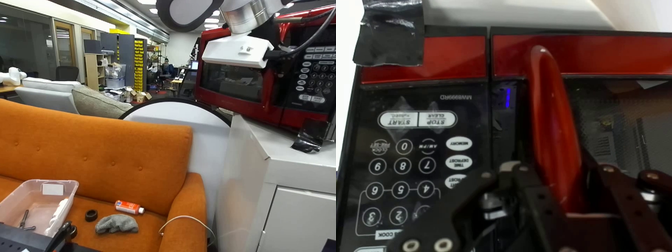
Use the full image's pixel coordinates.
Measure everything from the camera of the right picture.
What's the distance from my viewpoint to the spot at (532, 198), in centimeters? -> The spot at (532, 198) sits about 9.5 centimeters away.
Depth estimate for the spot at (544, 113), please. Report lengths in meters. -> The camera is 0.155 meters from the spot at (544, 113).
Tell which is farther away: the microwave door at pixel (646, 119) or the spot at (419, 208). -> The microwave door at pixel (646, 119) is deeper.
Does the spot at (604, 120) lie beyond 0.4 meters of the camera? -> No
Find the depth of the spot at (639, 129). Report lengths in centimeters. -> About 19.4 centimeters from the camera.
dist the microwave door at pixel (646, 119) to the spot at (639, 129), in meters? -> 0.010 meters or so.
